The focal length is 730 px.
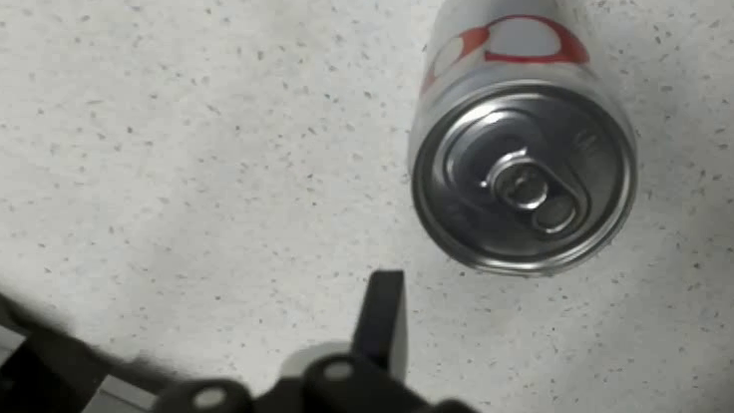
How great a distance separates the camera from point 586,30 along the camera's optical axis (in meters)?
0.207

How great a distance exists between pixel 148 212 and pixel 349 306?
0.310 feet

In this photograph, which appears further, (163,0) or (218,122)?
(218,122)

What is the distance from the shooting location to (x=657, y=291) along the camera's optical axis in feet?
1.010

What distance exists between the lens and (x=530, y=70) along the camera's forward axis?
16.0 cm

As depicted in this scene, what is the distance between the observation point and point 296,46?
0.271 metres

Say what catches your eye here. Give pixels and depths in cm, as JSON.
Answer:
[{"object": "upright silver can", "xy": [523, 182], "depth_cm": 16.9}]

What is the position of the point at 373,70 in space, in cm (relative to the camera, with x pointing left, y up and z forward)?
(-0.3, 5.0, 27.1)

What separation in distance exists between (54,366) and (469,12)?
0.254m

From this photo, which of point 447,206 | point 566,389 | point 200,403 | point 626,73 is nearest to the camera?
point 200,403

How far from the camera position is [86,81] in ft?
0.953

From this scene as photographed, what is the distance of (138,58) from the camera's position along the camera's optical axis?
0.282 metres

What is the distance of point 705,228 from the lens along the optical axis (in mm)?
287

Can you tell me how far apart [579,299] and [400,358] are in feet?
0.667

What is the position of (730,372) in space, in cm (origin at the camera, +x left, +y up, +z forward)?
(-17.3, -7.9, 32.7)

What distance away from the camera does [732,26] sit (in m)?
0.243

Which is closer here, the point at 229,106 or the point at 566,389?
the point at 229,106

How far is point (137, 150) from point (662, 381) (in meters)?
0.258
